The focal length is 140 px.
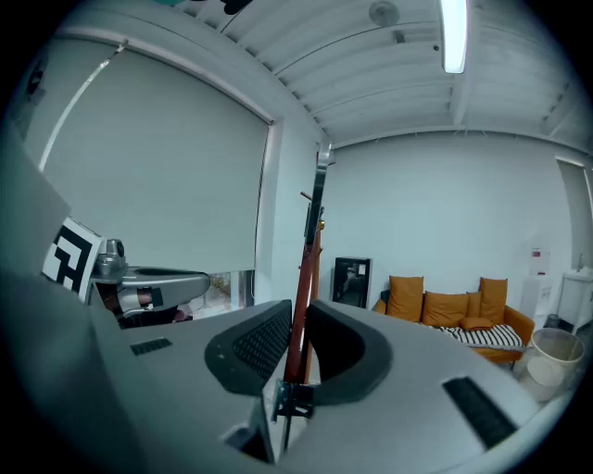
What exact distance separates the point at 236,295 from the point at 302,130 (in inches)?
87.61

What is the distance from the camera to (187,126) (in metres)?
0.76

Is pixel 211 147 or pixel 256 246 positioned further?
pixel 256 246

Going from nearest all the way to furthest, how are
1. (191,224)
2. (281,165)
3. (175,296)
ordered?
(175,296) < (191,224) < (281,165)

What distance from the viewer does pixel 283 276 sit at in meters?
1.32

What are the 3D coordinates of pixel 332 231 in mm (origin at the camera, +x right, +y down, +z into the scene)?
(498, -33, 2043)

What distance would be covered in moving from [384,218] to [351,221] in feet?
1.43

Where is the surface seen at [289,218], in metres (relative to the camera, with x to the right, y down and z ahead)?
(-0.092, -0.164, 1.409)

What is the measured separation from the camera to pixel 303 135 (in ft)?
5.38

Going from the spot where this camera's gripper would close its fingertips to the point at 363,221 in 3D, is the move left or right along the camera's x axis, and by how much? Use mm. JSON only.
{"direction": "right", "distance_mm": 884}

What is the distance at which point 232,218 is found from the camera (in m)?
1.15

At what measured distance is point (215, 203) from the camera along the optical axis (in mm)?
1026

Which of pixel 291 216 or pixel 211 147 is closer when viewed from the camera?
pixel 211 147

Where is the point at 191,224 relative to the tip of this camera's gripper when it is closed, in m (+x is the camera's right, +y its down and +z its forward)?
(-0.780, -0.124, 0.773)

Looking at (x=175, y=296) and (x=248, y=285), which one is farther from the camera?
(x=248, y=285)

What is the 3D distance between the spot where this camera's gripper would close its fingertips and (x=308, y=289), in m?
0.02

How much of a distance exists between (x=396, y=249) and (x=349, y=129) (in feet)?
6.10

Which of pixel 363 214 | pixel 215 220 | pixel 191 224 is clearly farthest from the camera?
pixel 363 214

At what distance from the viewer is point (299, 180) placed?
1559 mm

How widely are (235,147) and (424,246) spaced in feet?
7.49

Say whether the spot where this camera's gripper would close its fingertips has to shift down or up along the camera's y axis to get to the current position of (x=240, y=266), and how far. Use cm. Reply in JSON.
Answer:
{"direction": "down", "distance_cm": 24.1}

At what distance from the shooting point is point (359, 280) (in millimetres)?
1397

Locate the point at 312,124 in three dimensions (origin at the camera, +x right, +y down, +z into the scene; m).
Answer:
(0.196, -1.536, 1.661)

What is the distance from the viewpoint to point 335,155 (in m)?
2.10

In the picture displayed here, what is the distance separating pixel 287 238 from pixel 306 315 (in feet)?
4.22

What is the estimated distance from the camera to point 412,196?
55.68 inches

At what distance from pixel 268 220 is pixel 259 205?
0.21 m
